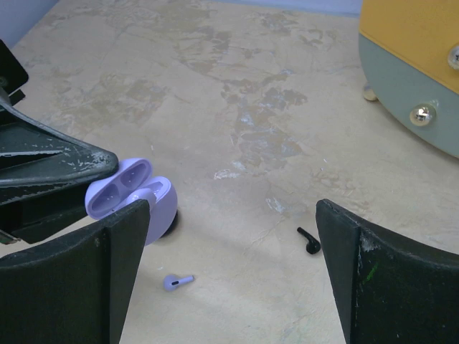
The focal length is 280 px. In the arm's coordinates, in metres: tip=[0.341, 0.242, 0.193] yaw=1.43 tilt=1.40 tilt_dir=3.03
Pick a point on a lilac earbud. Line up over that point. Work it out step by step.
Lilac earbud: pixel (171, 282)
Where the gripper would land: (261, 269)
Offset right in the picture ≈ -0.096 m
Offset up in the picture ≈ -0.013 m
Picture right, in the arm's axes = (cos(yaw), sin(yaw)) = (cos(1.43), sin(1.43)) = (0.140, 0.990)
Picture up, in the arm's axes = (-sin(yaw), cos(yaw)) = (-0.990, 0.140)
Move = offset right × picture right + offset up × picture up = -0.096 × (0.140, 0.990) + (-0.013) × (-0.990, 0.140) = (-0.001, -0.097) m
New position = tip + move = (0.341, 0.242) + (-0.001, -0.097) = (0.340, 0.145) m
Distance to move = √((-0.001)² + (-0.097)²) = 0.097 m
Lined up before moving (within 0.02 m)? 0.097 ≥ 0.02, so no
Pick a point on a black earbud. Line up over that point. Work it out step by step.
Black earbud: pixel (313, 246)
Where the gripper would land: (261, 269)
Offset right in the picture ≈ 0.056 m
Offset up in the picture ≈ 0.020 m
Picture right, in the arm's axes = (cos(yaw), sin(yaw)) = (cos(1.43), sin(1.43)) = (0.140, 0.990)
Picture up, in the arm's axes = (-sin(yaw), cos(yaw)) = (-0.990, 0.140)
Move = offset right × picture right + offset up × picture up = 0.056 × (0.140, 0.990) + 0.020 × (-0.990, 0.140) = (-0.012, 0.058) m
New position = tip + move = (0.341, 0.242) + (-0.012, 0.058) = (0.329, 0.300) m
Distance to move = √((-0.012)² + 0.058²) = 0.059 m
Lined up before moving (within 0.02 m)? 0.059 ≥ 0.02, so no
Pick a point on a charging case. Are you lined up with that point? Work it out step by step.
Charging case: pixel (133, 183)
Where the gripper would land: (261, 269)
Offset right in the picture ≈ -0.066 m
Offset up in the picture ≈ 0.024 m
Picture right, in the arm's axes = (cos(yaw), sin(yaw)) = (cos(1.43), sin(1.43)) = (0.140, 0.990)
Picture up, in the arm's axes = (-sin(yaw), cos(yaw)) = (-0.990, 0.140)
Move = offset right × picture right + offset up × picture up = -0.066 × (0.140, 0.990) + 0.024 × (-0.990, 0.140) = (-0.033, -0.062) m
New position = tip + move = (0.341, 0.242) + (-0.033, -0.062) = (0.308, 0.180) m
Distance to move = √((-0.033)² + (-0.062)²) = 0.070 m
Lined up (within 0.02 m)? 0.070 ≥ 0.02, so no
